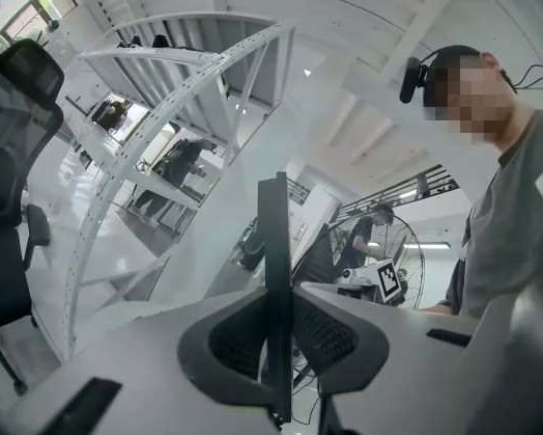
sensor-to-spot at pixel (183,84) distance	31.7 cm
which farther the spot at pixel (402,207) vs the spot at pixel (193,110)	the spot at pixel (402,207)
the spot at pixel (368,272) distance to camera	24.3 cm
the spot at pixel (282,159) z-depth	77.9 cm
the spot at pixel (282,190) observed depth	10.6 cm
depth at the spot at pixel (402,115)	101.4 cm
